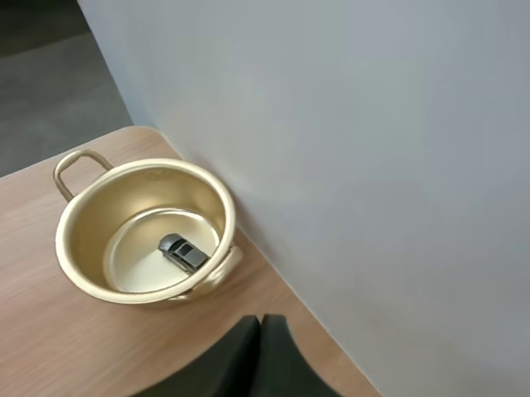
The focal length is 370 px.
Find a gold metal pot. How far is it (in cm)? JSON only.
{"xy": [196, 194], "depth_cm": 40.2}
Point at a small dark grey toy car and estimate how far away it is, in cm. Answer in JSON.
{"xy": [182, 252], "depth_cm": 37.8}
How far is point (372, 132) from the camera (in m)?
0.163
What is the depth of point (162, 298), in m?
0.311
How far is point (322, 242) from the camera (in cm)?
27.3
